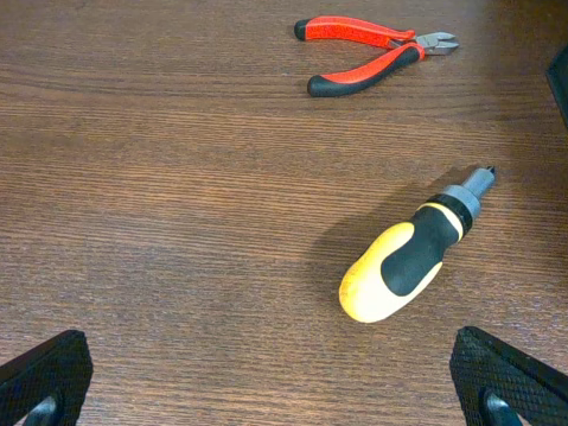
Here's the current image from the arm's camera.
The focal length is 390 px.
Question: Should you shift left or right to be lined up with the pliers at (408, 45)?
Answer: Right.

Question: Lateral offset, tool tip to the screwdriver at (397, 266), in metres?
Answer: 0.053m right.

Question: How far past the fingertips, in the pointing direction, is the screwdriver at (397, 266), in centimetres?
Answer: 6.6cm.

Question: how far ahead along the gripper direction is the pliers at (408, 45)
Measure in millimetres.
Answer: 205mm.

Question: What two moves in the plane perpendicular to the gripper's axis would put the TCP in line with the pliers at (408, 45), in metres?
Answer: 0.089m right; 0.060m up.

